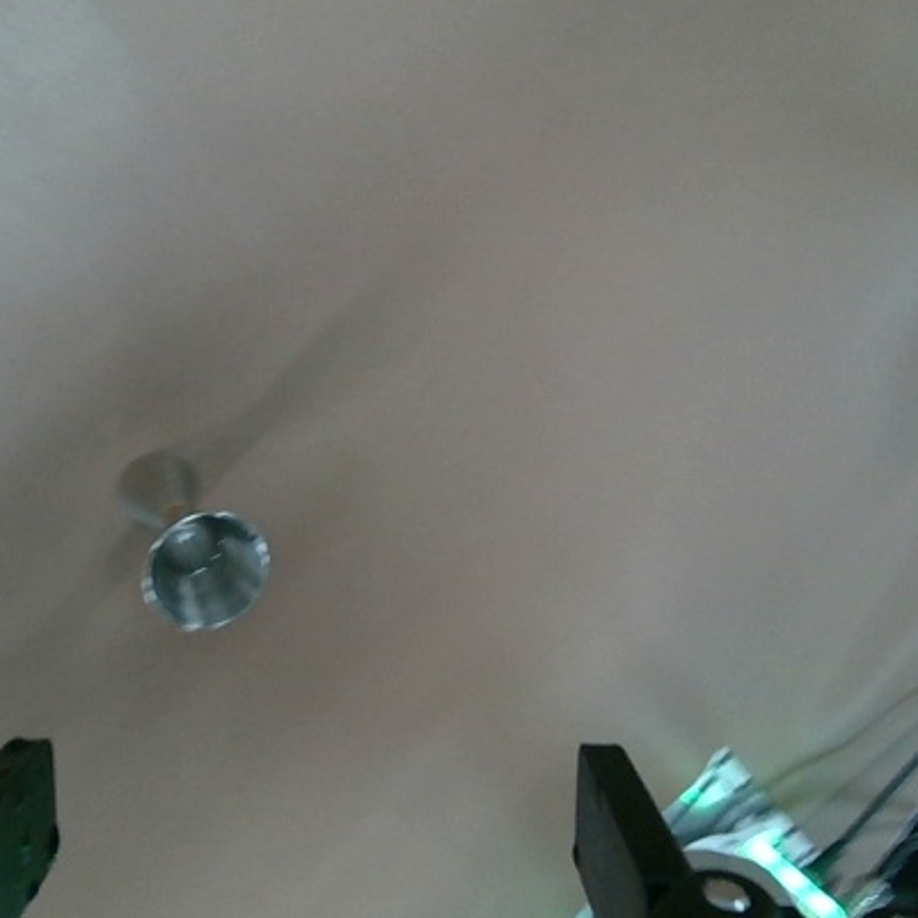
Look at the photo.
Would moving the gripper 20 inches in its pointing direction leave it still before the shiny steel hourglass measuring cup at 202,555? Answer in JSON.
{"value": false}

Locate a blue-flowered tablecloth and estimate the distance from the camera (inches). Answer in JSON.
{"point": null, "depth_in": null}

